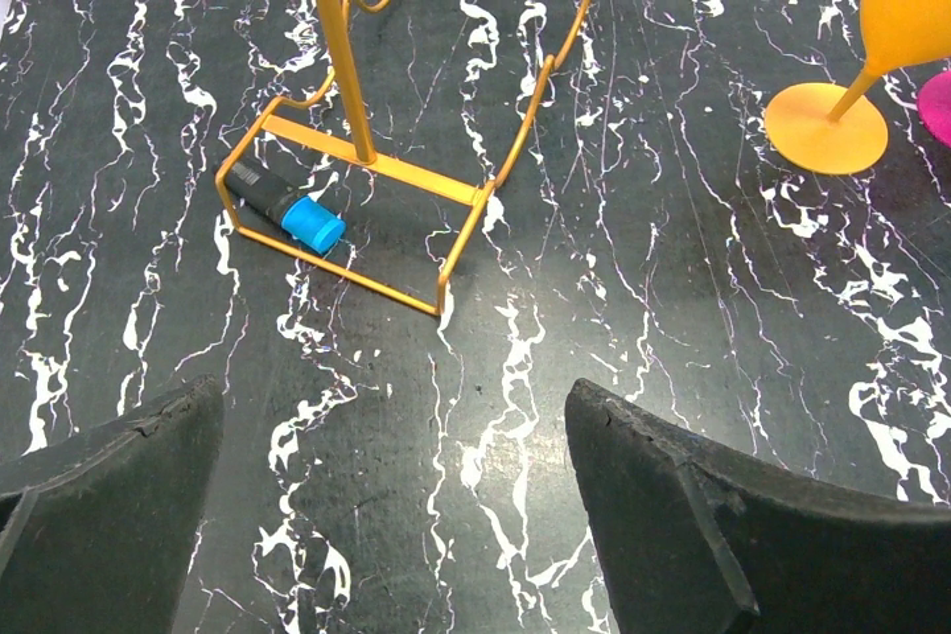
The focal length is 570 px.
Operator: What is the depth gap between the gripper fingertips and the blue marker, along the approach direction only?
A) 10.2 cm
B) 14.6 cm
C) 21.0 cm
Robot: C) 21.0 cm
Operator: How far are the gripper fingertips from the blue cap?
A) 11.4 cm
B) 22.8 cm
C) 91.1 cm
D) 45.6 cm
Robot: B) 22.8 cm
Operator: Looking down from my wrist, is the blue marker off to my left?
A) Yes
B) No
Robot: A) Yes
